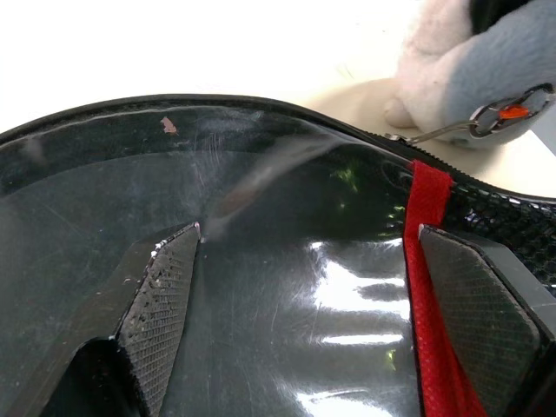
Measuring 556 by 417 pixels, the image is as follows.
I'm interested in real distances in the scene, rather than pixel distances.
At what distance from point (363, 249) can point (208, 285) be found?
49mm

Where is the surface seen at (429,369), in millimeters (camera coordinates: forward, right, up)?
(90, 40, -42)

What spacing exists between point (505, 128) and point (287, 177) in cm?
8.6

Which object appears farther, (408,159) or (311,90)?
(311,90)

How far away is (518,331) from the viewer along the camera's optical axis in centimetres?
6.1

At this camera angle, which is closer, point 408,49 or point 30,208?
point 30,208

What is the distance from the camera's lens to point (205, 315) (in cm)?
9.6

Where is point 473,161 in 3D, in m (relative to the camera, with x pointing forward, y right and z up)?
(0.142, 0.082, 0.021)

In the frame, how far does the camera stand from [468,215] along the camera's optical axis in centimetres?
10.3

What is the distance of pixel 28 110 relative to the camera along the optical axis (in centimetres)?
13.1

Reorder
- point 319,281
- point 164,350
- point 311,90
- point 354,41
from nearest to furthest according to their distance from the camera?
point 164,350, point 319,281, point 311,90, point 354,41

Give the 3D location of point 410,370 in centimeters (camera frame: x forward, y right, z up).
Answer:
(9.1, 3.5, -4.2)

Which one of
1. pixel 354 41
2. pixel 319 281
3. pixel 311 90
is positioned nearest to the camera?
pixel 319 281

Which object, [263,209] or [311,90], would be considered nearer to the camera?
[263,209]

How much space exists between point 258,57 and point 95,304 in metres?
0.154

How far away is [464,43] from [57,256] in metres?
0.149

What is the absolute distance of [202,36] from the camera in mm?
186

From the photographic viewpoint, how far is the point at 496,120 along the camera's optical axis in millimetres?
123

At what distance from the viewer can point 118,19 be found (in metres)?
0.189

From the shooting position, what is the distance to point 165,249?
0.080 metres

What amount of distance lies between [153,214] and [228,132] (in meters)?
0.037

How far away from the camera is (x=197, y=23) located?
194 millimetres

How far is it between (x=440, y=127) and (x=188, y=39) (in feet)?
0.446
